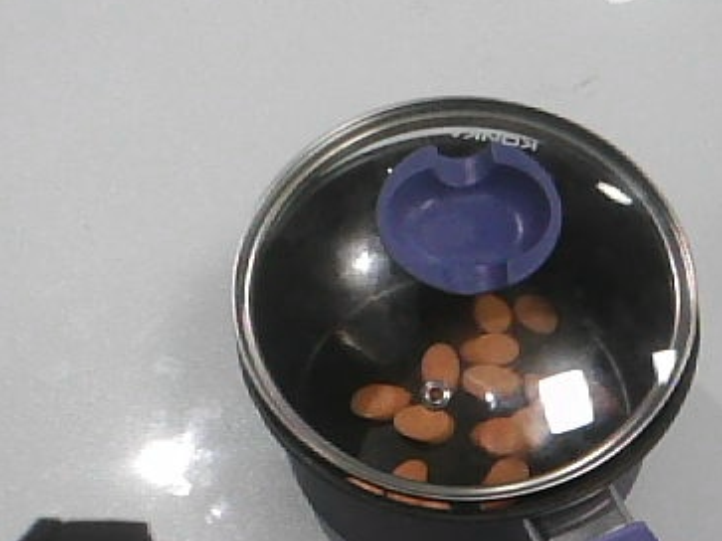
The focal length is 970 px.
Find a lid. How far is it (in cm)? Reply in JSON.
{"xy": [468, 283], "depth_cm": 31.0}
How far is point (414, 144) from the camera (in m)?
0.390
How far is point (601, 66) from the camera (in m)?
0.552
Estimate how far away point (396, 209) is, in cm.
31.9
